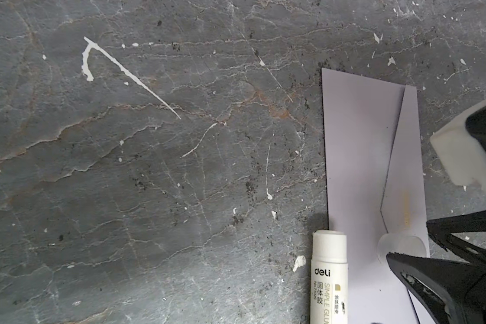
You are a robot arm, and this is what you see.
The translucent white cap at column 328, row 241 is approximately 0.023 m in width.
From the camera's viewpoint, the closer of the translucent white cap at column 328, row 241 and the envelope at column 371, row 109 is the translucent white cap.
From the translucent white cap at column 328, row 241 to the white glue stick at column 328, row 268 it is 0.017 m.
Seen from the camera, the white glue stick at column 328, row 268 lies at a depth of 0.197 m.
